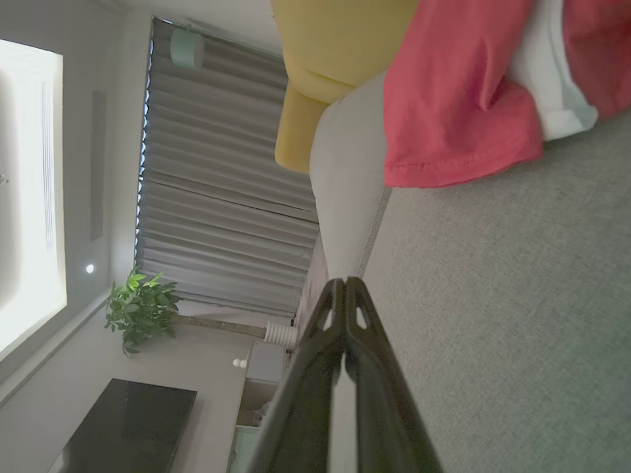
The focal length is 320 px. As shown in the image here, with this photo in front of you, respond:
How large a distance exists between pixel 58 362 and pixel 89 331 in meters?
0.45

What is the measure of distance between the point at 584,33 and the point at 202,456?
2.93m

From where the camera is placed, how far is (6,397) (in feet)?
7.86

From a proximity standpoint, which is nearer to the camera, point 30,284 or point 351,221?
point 351,221

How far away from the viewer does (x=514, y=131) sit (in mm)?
156

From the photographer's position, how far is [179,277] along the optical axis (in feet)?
13.18

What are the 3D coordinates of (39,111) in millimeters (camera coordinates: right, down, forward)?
(-2052, -931, 2566)

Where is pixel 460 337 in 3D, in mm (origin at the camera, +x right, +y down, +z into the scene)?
(88, 61, 185)

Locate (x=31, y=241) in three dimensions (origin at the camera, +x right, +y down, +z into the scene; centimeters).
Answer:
(-232.4, 4.3, 276.9)

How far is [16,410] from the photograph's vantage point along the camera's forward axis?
7.667 feet

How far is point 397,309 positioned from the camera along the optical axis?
27.5cm

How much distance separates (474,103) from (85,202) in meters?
3.85

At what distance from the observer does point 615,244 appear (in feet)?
0.38

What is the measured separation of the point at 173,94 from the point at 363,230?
3.46 m

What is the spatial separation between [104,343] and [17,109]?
2.06 metres

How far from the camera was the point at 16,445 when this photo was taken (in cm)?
211.3

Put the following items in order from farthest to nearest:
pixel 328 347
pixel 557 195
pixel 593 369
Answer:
pixel 557 195 → pixel 593 369 → pixel 328 347

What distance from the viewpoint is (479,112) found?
0.17 m

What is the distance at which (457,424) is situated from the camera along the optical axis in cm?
17.0

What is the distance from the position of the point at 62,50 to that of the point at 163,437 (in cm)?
297.9

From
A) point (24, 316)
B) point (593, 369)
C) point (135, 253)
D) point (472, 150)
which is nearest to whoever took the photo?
point (593, 369)

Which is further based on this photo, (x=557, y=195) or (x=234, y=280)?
(x=234, y=280)

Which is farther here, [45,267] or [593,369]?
[45,267]
